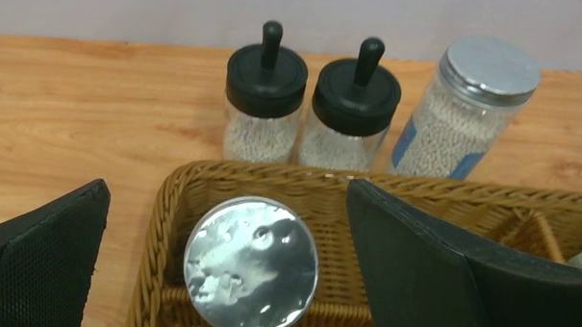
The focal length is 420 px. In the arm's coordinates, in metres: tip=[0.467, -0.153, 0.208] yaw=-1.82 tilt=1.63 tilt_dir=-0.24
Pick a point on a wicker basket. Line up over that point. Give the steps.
Wicker basket: pixel (501, 213)
Where the gripper would land: (226, 232)
Gap right in the picture ≈ 0.209 m
Gap up in the picture ≈ 0.084 m
Picture right, in the arm's axes = (cos(yaw), sin(yaw)) = (cos(-1.82), sin(-1.82)) = (-0.247, -0.969)
Picture up, in the arm's axes = (-sin(yaw), cos(yaw)) = (0.969, -0.247)
Move = gap right × picture right + gap up × picture up = 0.209 × (-0.247, -0.969) + 0.084 × (0.969, -0.247) = (0.030, -0.223) m
Goal = tip + move = (0.467, -0.153) + (0.030, -0.223) = (0.497, -0.376) m
Length of the move = √(0.030² + (-0.223)²) = 0.225 m
Lined up already (within 0.02 m)? 0.225 ≥ 0.02, so no
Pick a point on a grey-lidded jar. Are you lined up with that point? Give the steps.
Grey-lidded jar: pixel (265, 82)
Where the gripper would land: (226, 232)
Gap right in the picture ≈ 0.026 m
Gap up in the picture ≈ 0.147 m
Picture right, in the arm's axes = (cos(yaw), sin(yaw)) = (cos(-1.82), sin(-1.82)) = (-0.247, -0.969)
Picture up, in the arm's axes = (-sin(yaw), cos(yaw)) = (0.969, -0.247)
Move = gap right × picture right + gap up × picture up = 0.026 × (-0.247, -0.969) + 0.147 × (0.969, -0.247) = (0.136, -0.062) m
Goal = tip + move = (0.467, -0.153) + (0.136, -0.062) = (0.603, -0.215) m
Length of the move = √(0.136² + (-0.062)²) = 0.149 m
Lined up (within 0.02 m)? 0.149 ≥ 0.02, so no
